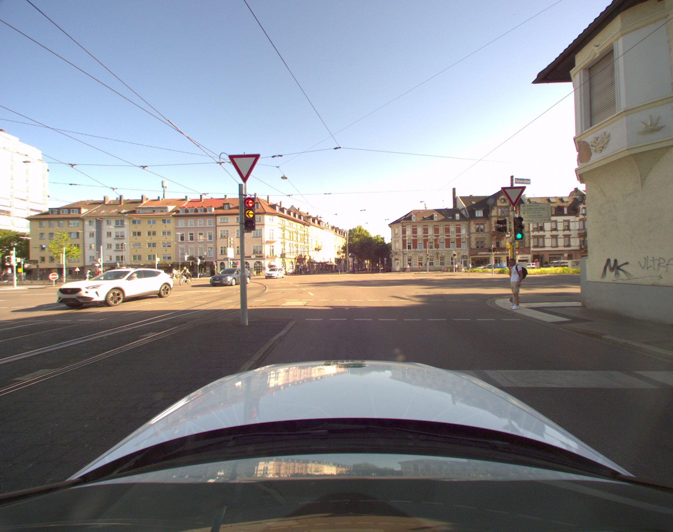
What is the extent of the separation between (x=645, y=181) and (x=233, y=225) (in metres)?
61.6

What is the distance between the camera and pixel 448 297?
11344mm

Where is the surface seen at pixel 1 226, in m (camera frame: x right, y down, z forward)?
(-97.31, -10.63, 72.10)

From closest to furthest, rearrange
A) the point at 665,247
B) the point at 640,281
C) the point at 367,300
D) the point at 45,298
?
the point at 665,247 → the point at 640,281 → the point at 367,300 → the point at 45,298

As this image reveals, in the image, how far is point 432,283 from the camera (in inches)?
738

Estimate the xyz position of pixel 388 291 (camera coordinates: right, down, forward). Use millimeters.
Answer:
(2629, 1480, 13948)

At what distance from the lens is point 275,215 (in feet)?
195

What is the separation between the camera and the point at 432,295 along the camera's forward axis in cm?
1205

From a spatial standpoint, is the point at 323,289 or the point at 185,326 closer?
the point at 185,326

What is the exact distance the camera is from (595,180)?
23.2ft

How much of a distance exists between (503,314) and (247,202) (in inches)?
316

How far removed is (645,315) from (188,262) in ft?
216

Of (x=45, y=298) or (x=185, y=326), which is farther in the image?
(x=45, y=298)

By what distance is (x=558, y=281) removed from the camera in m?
18.6

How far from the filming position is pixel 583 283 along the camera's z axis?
7708 mm

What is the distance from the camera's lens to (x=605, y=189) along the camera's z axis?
694 centimetres

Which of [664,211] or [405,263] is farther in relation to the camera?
[405,263]

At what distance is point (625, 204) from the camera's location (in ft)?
21.3

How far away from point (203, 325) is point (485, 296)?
11503 mm

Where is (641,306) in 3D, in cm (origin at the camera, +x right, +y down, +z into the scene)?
(732, 101, 614)

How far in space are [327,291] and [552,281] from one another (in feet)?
56.2

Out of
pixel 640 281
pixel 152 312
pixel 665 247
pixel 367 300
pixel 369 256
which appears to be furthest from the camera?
pixel 369 256

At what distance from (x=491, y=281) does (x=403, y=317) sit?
626 inches
